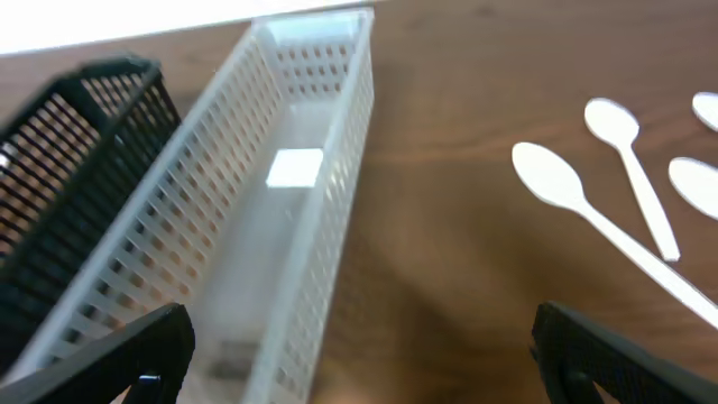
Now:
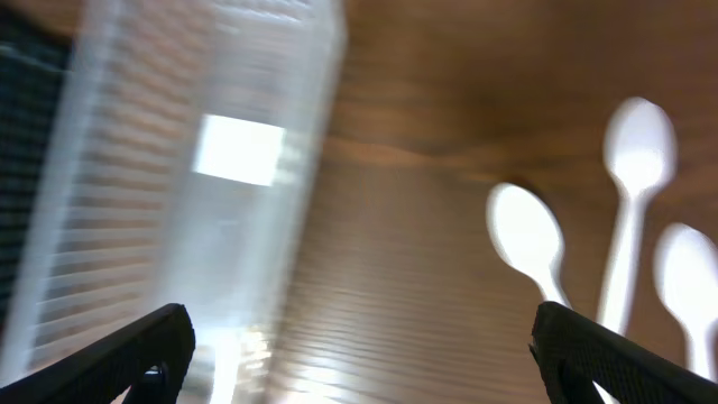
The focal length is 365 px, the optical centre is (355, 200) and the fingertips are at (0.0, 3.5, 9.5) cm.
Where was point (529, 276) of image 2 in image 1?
[567, 207]
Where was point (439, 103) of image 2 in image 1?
[451, 121]
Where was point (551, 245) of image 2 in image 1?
[575, 182]
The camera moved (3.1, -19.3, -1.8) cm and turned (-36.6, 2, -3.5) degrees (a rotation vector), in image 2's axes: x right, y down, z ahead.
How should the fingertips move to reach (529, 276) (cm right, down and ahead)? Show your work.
Match in image 1: (567, 207)
Lens distortion: small
Corrected for the turn = (567, 207) rotated by (36.6, -2, 3.5) degrees = (599, -40)
Parallax in y = -40 - 276 = -316 px
Pixels from centre = -40 - 200 = -240 px
Depth = (focal length * move down - pixels from centre * move ahead) / parallax = (365 * (-19.3) - (-240) * (-1.8)) / (-316) = (-7044.5 - 432) / (-316) = -7476.5 / (-316) = 23.7 cm
Right of the camera = (x - centre x) * depth / focal length = (529 - 355) * 23.7 / 365 = 11.3 cm
Down from the camera = (y - centre y) * depth / focal length = (276 - 200) * 23.7 / 365 = 4.9 cm
From the fingertips = (right, down, depth) - fingertips = (11.3, 4.9, 23.7) - (0.0, 3.5, 9.5) = (11.3, 1.4, 14.2) cm
Would closing now pinch that exact spot? no
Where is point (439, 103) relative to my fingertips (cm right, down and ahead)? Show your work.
Match in image 1: (451, 121)
Lens distortion: small
Corrected for the turn = (451, 121) rotated by (36.6, -2, 3.5) degrees = (495, -203)
Parallax in y = -203 - 103 = -306 px
Pixels from centre = -203 - 200 = -403 px
Depth = (focal length * move down - pixels from centre * move ahead) / parallax = (365 * (-19.3) - (-403) * (-1.8)) / (-306) = (-7044.5 - 725.4) / (-306) = -7769.9 / (-306) = 25.4 cm
Right of the camera = (x - centre x) * depth / focal length = (439 - 355) * 25.4 / 365 = 5.8 cm
Down from the camera = (y - centre y) * depth / focal length = (103 - 200) * 25.4 / 365 = -6.8 cm
From the fingertips = (right, down, depth) - fingertips = (5.8, -6.8, 25.4) - (0.0, 3.5, 9.5) = (5.8, -10.3, 15.9) cm
Would closing now pinch that exact spot? no
